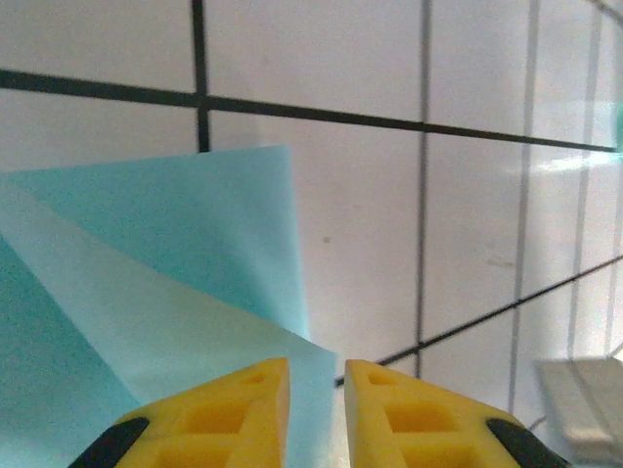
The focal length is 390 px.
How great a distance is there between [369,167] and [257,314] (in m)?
0.069

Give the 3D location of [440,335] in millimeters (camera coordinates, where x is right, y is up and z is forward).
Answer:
(64, -50, 191)

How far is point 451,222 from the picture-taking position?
18.7 centimetres

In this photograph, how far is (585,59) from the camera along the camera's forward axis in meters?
0.270

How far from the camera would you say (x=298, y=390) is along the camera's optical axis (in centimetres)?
13.7

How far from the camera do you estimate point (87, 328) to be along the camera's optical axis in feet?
0.308

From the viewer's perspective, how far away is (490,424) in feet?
0.202

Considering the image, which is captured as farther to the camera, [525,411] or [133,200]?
[525,411]

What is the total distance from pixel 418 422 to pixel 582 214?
0.982ft

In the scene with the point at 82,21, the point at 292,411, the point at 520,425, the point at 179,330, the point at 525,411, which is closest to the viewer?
the point at 520,425

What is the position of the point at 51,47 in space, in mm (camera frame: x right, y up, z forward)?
(-57, 41, 85)

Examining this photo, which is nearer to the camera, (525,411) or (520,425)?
(520,425)

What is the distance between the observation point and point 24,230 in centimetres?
8.5

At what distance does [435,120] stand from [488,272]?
94mm

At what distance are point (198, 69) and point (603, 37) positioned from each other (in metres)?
0.324

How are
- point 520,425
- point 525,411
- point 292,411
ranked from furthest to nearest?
point 525,411
point 292,411
point 520,425

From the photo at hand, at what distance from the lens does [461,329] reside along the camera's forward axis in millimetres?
203

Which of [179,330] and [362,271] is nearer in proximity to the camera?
[179,330]

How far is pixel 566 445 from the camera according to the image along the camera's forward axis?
9.3 cm

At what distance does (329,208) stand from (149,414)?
9.0cm

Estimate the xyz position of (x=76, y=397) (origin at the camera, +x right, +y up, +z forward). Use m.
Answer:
(-0.057, -0.040, 0.093)

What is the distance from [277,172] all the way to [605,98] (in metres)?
0.316

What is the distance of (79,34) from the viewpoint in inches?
3.44
